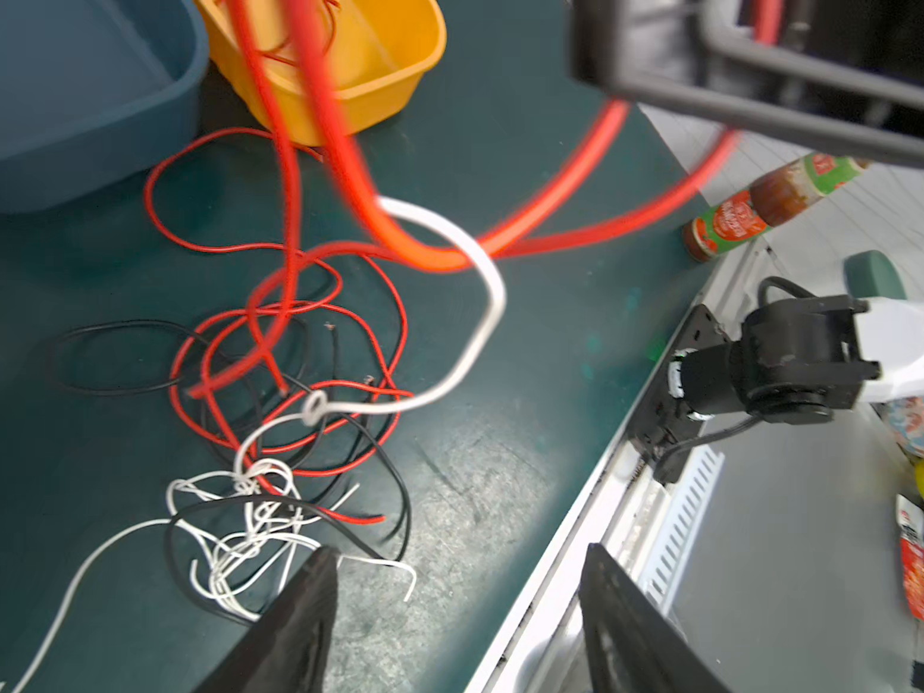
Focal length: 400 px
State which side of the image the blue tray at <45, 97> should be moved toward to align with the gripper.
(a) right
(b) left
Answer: a
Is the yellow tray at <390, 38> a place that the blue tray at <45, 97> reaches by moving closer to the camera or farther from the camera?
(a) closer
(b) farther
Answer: b
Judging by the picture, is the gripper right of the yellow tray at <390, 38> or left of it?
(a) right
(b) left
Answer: a
